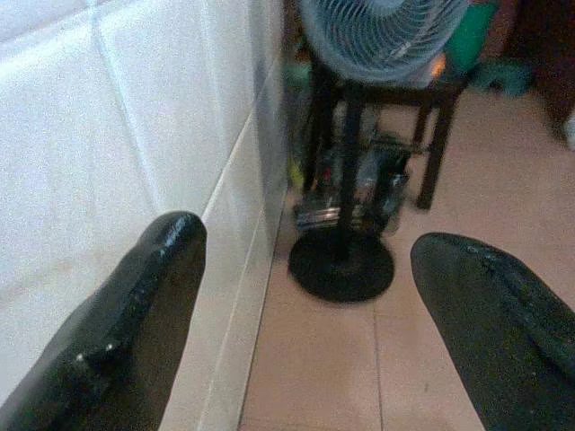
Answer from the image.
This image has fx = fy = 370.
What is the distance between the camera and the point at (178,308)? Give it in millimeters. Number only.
82
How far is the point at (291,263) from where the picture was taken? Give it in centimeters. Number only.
95.8
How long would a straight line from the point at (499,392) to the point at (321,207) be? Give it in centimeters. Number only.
98.7
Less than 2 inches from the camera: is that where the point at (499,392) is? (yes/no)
No.
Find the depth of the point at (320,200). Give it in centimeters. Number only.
107.3
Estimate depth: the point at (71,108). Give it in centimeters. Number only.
20.1
